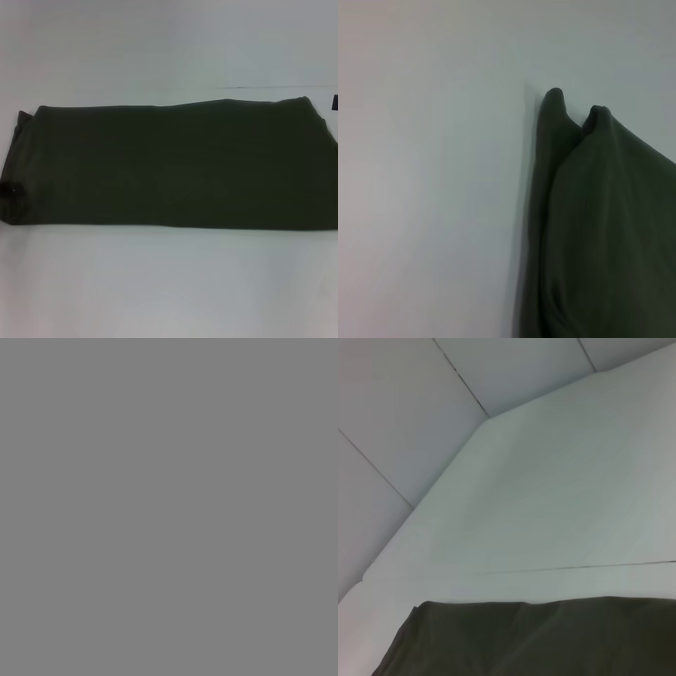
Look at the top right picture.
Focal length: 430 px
Q: Guess how far the shirt at x=637, y=234 is from the lens. [inches] Roughly is fine. Number only.
A: 12
Q: The spot at pixel x=612, y=136 — depth in inches? Roughly is fine. Number only.
A: 12
Q: What's the 3D distance the shirt at x=637, y=234 to the spot at pixel x=519, y=96 in inches? Roughly is fine. Number only.
A: 5
Q: What is the depth value of the spot at pixel x=634, y=35 in inches? Roughly is fine. Number only.
A: 21
Q: Which is farther out, the spot at pixel x=492, y=96 or the spot at pixel x=355, y=56?
A: spot at pixel x=492, y=96
Q: Which is farther from the spot the photo was taken from, the spot at pixel x=541, y=74 or the spot at pixel x=445, y=164?
A: spot at pixel x=541, y=74
Q: how far is it the spot at pixel x=634, y=35 to the spot at pixel x=612, y=136
[inches] Roughly is fine. Number only.
A: 10
Q: please estimate depth for the spot at pixel x=519, y=96
[inches] Roughly is fine. Number only.
A: 12
